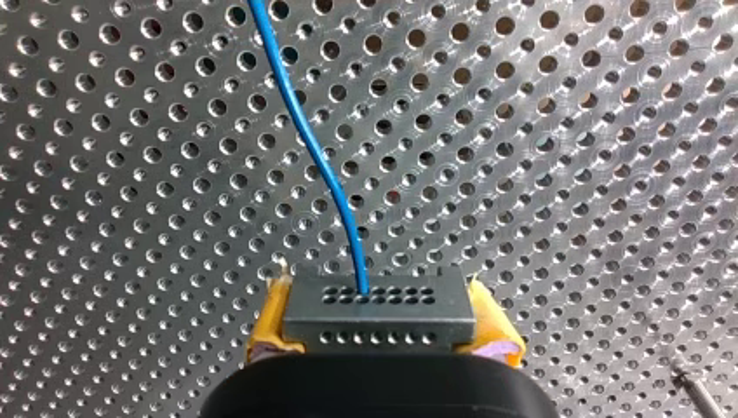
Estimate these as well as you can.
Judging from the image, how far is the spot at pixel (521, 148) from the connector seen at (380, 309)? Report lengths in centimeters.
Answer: 18.4 cm
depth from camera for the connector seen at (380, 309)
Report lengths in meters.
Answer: 0.110 m
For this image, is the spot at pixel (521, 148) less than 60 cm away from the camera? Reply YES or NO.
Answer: YES
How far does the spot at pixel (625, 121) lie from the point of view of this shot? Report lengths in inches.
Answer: 10.3 in
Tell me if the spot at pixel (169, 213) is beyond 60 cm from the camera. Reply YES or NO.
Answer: NO
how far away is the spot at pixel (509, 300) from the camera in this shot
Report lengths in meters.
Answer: 0.321 m
